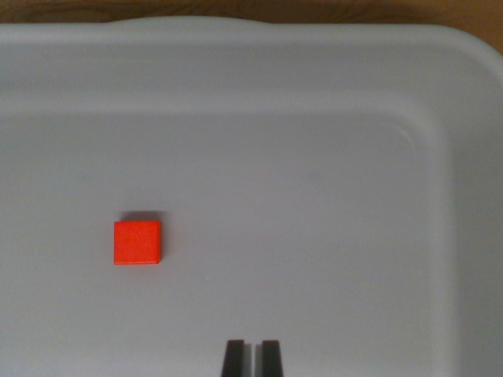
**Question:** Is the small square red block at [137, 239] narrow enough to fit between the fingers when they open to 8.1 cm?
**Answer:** Yes.

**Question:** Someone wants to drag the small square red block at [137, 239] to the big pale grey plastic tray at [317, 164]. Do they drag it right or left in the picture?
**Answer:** Right.

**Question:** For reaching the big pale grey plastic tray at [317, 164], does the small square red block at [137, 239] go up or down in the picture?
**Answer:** Up.

